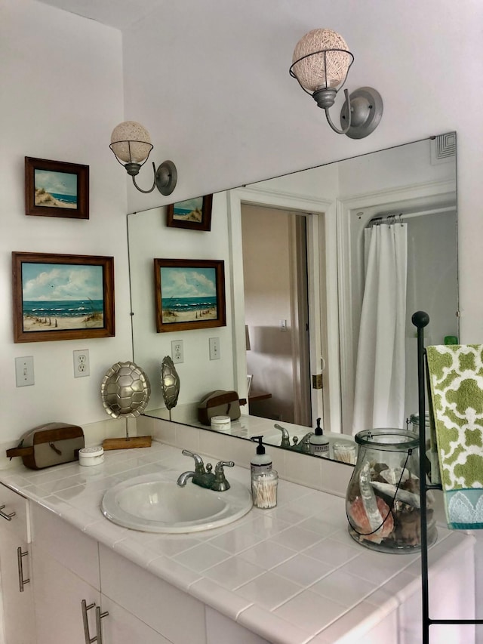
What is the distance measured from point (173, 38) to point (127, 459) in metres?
1.60

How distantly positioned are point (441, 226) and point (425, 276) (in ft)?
0.41

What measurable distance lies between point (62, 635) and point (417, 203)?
5.14 ft

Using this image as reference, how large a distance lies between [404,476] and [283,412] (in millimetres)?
549

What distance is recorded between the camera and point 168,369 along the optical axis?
7.16ft

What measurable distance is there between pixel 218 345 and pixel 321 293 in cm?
51

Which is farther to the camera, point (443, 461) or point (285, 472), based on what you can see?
point (285, 472)

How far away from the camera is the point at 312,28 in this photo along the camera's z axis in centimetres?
156

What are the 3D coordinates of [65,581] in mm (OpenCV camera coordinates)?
(-503, 741, 1547)

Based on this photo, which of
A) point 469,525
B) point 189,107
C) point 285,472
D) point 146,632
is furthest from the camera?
point 189,107

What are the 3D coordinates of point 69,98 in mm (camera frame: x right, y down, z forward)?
(-680, -885, 2146)

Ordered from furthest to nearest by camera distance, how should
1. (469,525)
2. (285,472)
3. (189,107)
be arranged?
(189,107)
(285,472)
(469,525)

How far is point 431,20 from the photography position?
1.30 meters

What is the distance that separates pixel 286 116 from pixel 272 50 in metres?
0.22

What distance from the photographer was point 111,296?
7.36ft

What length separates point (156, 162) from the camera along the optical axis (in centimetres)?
219

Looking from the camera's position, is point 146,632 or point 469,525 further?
point 146,632

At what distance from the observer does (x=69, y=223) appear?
2.14 m

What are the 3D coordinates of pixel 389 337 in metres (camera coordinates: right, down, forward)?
(0.39, 0.04, 1.44)

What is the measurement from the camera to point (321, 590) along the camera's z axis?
108cm

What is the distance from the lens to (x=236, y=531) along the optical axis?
4.48 ft

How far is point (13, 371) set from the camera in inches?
78.2

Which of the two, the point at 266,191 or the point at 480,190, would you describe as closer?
the point at 480,190
